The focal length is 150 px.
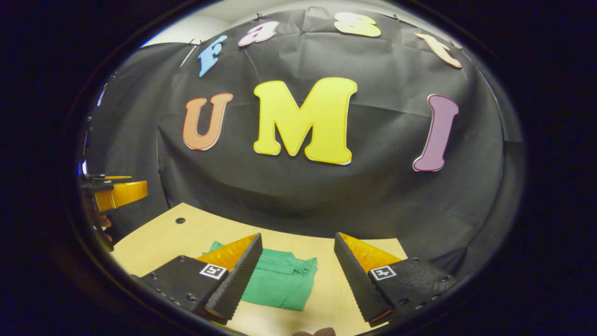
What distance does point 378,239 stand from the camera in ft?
1.717

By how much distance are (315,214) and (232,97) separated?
639 mm

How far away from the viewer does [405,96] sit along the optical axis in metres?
0.328

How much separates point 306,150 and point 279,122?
143 mm

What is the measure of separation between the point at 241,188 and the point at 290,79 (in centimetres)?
51.8

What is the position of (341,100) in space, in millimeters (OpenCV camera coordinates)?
(128, -249, 397)

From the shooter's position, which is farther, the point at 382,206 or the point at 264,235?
the point at 264,235

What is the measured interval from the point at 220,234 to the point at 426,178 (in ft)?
2.664

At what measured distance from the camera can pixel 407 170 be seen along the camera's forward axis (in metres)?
0.400

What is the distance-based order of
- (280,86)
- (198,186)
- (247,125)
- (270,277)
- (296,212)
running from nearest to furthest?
(270,277) → (280,86) → (247,125) → (296,212) → (198,186)

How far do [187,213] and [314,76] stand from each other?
0.867 m

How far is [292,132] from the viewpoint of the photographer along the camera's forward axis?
0.472 meters

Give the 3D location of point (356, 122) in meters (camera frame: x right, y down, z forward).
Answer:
(0.170, -0.168, 0.404)

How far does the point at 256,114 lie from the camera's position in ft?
1.620

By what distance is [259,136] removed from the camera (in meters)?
0.510

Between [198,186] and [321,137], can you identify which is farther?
[198,186]

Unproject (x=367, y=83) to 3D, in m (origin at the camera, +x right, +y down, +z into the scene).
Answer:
(0.213, -0.317, 0.357)

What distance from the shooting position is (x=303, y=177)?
0.507m

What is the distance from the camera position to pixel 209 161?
0.584 m

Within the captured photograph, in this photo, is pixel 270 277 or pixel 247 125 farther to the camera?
pixel 247 125

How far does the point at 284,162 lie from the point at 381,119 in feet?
1.172

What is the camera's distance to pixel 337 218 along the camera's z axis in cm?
53.8

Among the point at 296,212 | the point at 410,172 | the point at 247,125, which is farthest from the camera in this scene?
the point at 296,212
